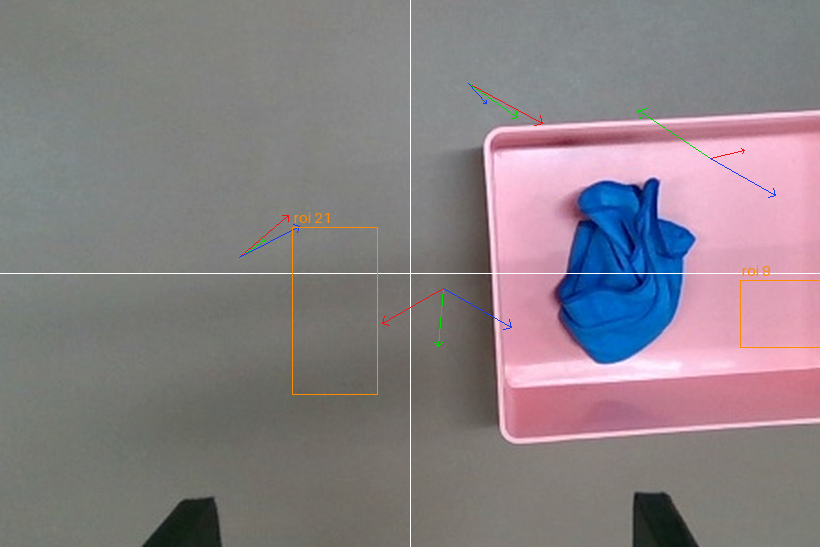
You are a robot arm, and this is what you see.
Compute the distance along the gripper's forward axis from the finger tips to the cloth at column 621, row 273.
About 41.7 centimetres.
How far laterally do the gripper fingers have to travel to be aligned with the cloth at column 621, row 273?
13.8 centimetres to the right.
